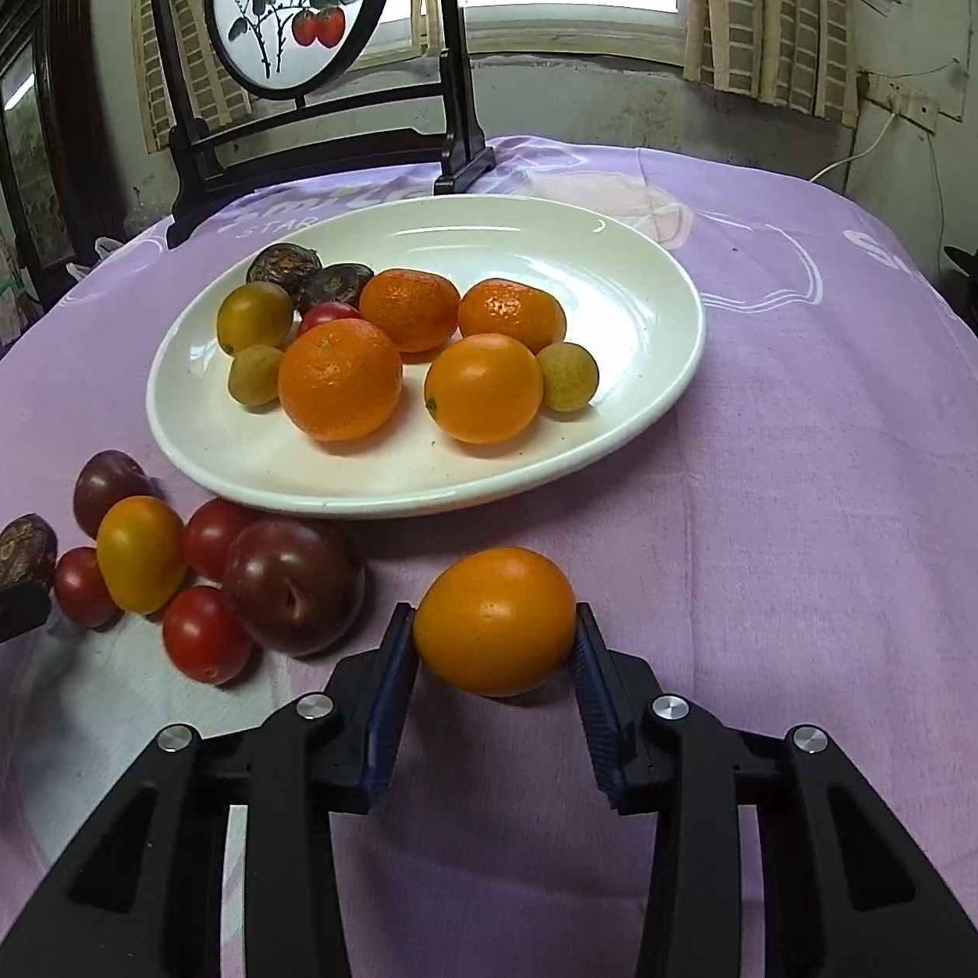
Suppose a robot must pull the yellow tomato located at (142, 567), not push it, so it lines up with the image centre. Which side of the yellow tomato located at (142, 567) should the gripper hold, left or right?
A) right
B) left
A)
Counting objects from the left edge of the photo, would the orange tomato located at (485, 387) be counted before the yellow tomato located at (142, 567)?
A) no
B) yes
A)
